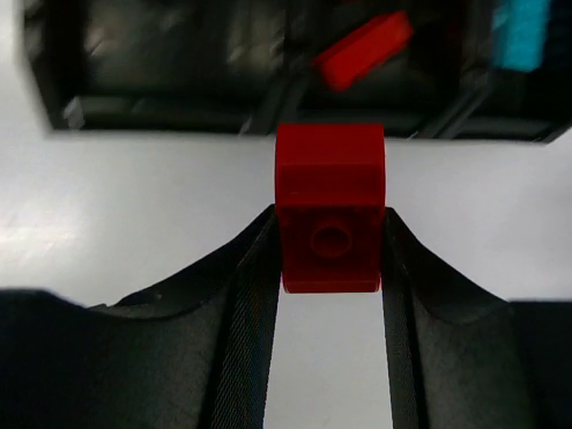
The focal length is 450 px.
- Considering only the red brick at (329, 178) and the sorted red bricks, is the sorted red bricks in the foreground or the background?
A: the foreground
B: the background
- B
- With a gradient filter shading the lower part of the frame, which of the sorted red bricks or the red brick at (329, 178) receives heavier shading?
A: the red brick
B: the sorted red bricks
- A
